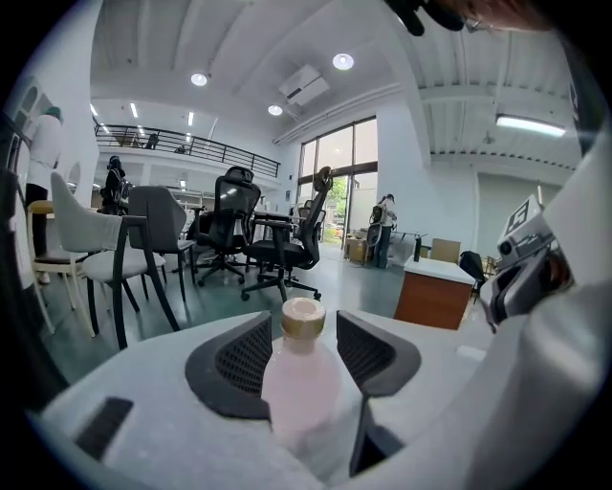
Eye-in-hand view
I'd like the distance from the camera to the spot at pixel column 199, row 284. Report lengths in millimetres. 1172
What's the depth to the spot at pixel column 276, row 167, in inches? 255
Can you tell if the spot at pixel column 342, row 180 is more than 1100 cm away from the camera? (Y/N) N.
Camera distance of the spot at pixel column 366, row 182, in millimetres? 4118
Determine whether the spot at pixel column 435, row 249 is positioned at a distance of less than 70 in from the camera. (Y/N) N.
